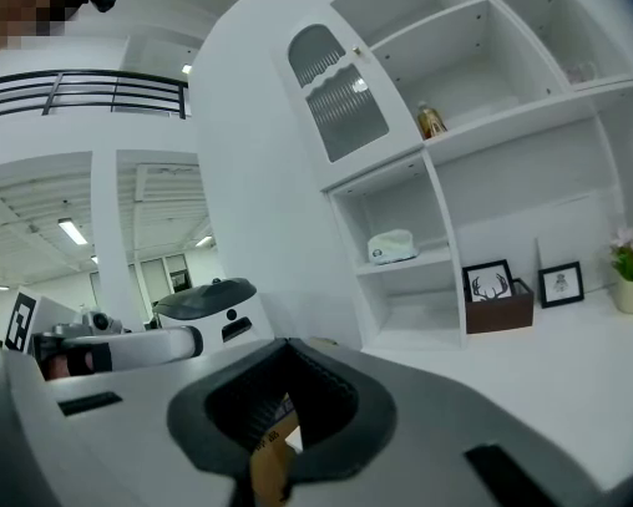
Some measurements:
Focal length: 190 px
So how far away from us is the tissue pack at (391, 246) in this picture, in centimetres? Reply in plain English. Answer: The tissue pack at (391, 246) lies at roughly 49.5 cm from the camera.
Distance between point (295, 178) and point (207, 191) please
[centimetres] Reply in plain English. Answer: The direct distance between point (295, 178) and point (207, 191) works out to 112.3 cm.
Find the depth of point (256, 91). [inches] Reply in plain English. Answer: Point (256, 91) is at a depth of 36.7 in.
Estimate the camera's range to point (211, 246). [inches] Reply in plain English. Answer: The depth of point (211, 246) is 168.6 in.
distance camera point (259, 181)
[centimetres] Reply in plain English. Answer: Point (259, 181) sits 106.6 cm from the camera.
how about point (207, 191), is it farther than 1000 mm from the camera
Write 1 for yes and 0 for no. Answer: 1
